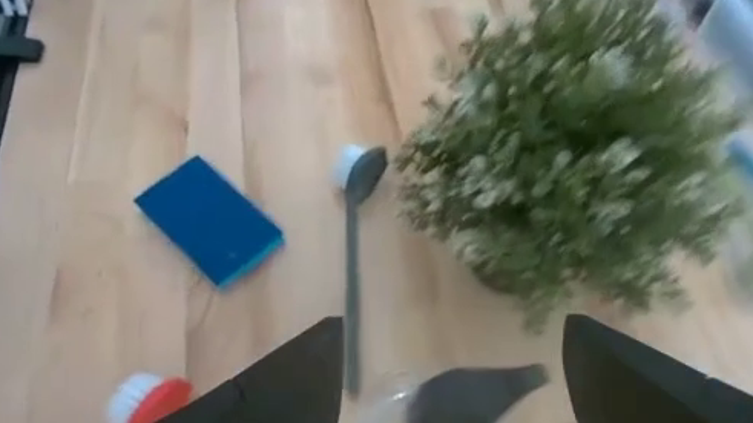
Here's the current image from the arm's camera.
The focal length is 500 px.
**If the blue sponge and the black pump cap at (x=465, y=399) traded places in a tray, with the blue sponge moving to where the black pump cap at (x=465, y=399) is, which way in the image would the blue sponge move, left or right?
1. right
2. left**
1

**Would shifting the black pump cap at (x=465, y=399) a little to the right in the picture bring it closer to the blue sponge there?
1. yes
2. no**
2

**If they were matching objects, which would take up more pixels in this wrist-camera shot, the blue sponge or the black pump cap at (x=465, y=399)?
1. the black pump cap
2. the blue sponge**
1

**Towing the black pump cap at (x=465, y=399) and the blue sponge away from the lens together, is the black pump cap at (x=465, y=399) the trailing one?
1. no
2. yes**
2

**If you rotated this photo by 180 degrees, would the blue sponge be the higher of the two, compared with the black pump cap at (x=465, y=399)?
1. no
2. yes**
1

